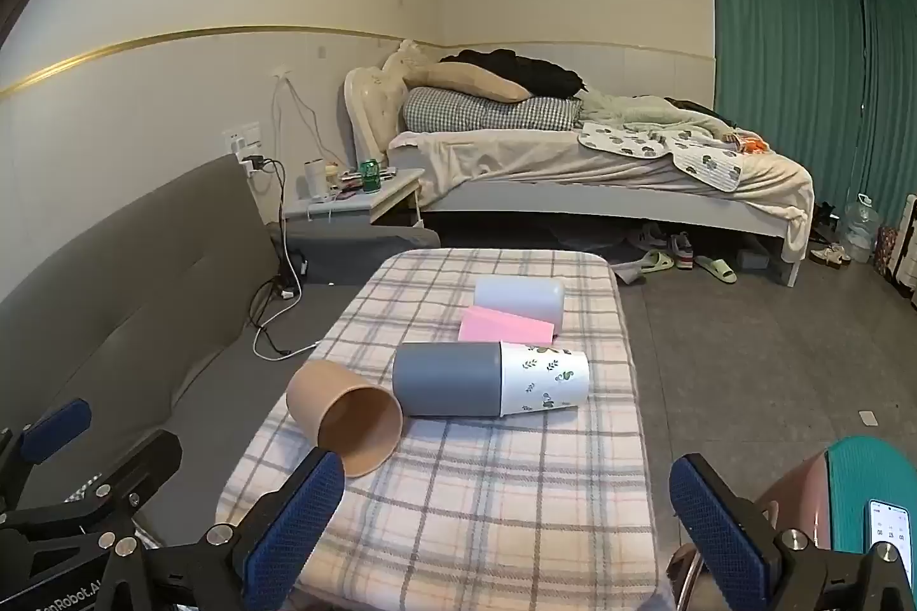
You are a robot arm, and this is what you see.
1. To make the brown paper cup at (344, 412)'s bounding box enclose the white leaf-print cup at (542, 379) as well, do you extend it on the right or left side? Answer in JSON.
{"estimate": "right"}
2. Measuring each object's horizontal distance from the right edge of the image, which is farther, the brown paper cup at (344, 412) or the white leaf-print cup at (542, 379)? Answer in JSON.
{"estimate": "the brown paper cup"}
